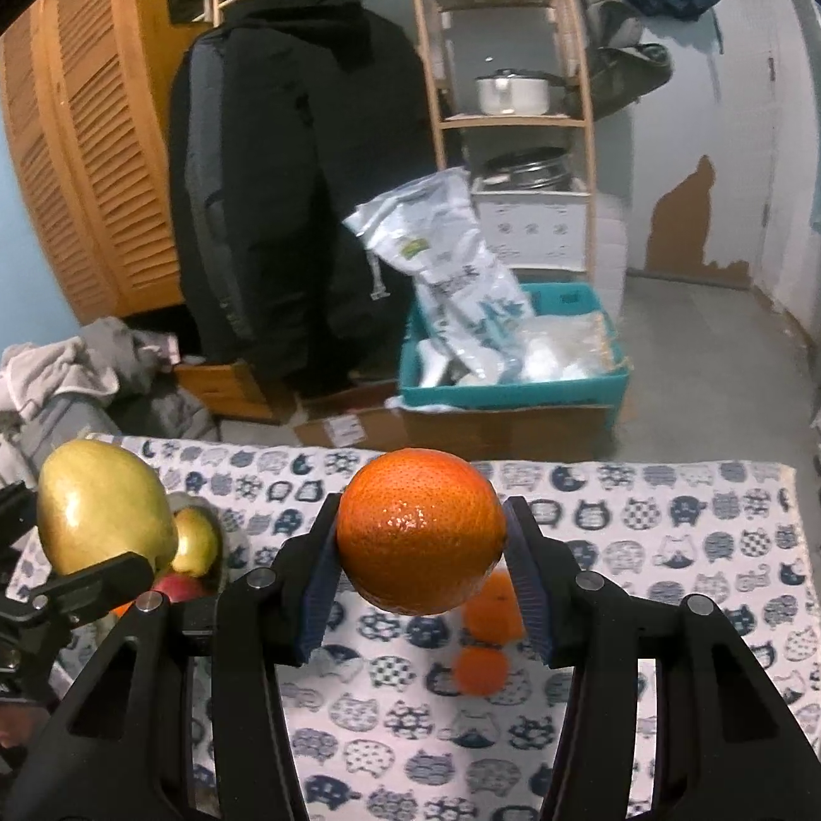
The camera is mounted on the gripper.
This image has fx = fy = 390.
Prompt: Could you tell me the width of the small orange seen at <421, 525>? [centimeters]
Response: About 4.5 cm

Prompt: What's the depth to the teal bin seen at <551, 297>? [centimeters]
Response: About 70.9 cm

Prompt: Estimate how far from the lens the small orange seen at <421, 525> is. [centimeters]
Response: About 9.1 cm

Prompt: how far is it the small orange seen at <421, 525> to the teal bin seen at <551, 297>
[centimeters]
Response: About 71.0 cm

